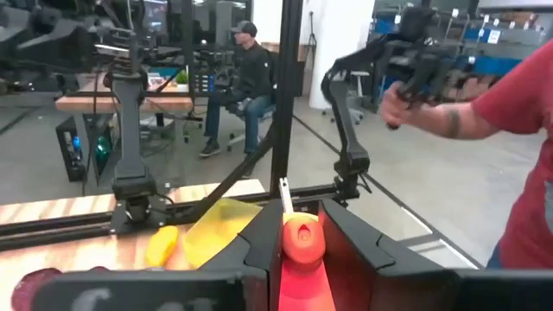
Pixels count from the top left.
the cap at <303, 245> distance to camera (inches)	3.9
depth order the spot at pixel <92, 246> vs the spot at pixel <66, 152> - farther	spot at pixel <66, 152>
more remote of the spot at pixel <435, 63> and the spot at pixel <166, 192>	spot at pixel <166, 192>
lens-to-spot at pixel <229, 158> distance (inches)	112.0
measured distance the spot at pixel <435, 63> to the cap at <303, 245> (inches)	15.1
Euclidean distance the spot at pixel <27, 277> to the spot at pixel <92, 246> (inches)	6.4
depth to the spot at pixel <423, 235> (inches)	79.7
